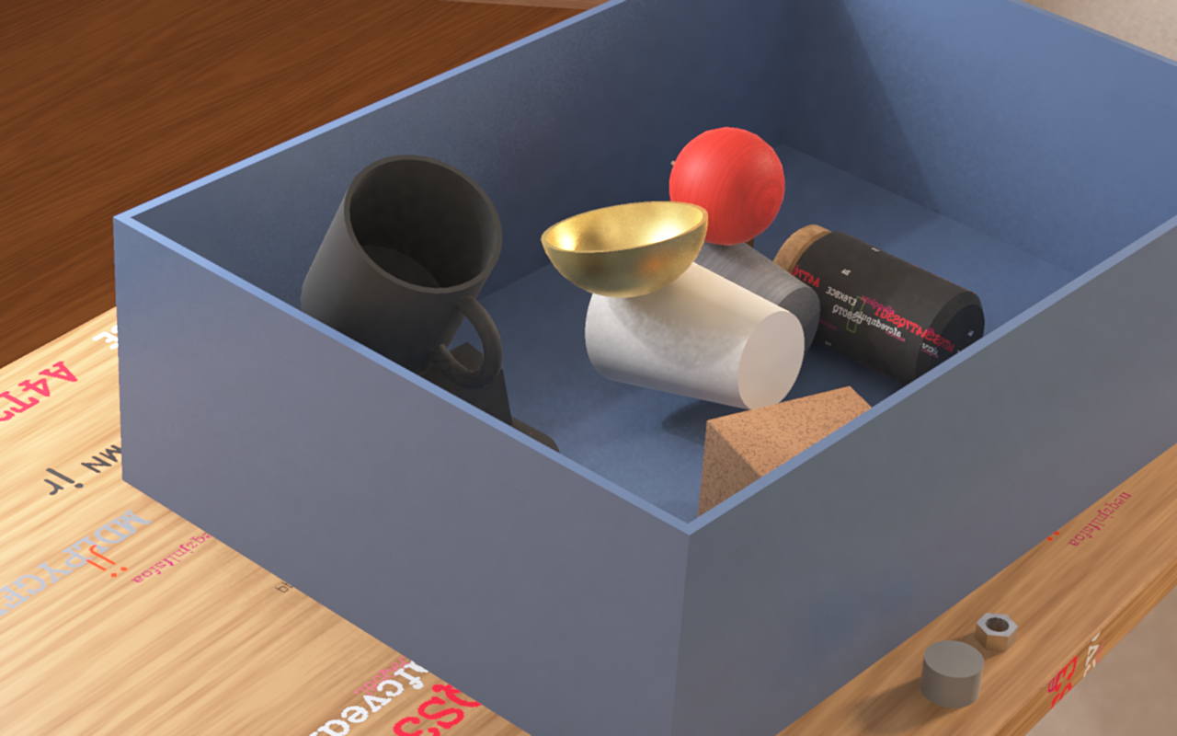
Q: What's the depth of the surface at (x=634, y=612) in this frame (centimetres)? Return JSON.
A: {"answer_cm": 137}
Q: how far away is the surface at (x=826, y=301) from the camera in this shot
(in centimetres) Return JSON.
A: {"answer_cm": 175}
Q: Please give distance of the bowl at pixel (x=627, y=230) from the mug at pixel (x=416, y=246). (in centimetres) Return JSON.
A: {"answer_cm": 16}
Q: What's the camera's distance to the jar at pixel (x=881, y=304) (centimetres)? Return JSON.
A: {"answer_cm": 173}
